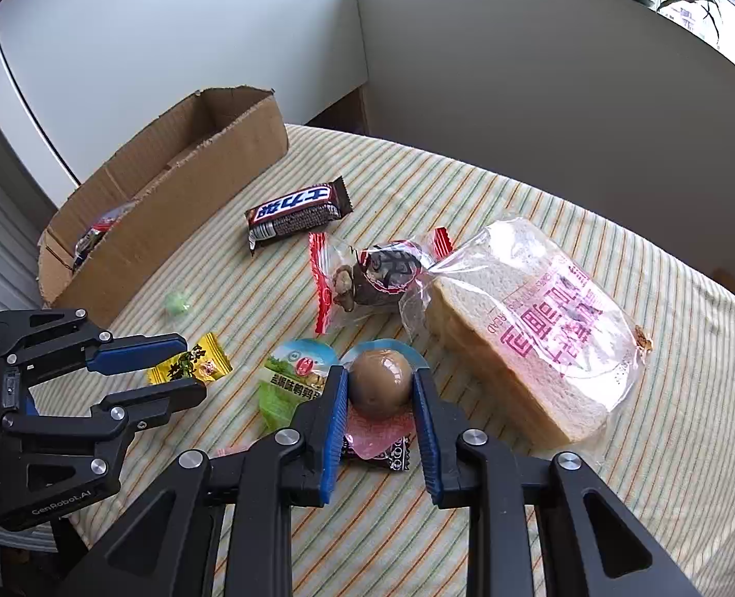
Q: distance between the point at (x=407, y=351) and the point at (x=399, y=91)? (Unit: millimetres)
roughly 687 mm
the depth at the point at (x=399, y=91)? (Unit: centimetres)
It's 60.7 cm away.
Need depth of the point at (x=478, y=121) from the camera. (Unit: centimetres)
Its depth is about 56.8 cm.
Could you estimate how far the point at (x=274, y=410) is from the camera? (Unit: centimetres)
14.0 cm or so.
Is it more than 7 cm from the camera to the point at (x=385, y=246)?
Yes
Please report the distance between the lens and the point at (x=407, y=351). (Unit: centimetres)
12.9 cm.
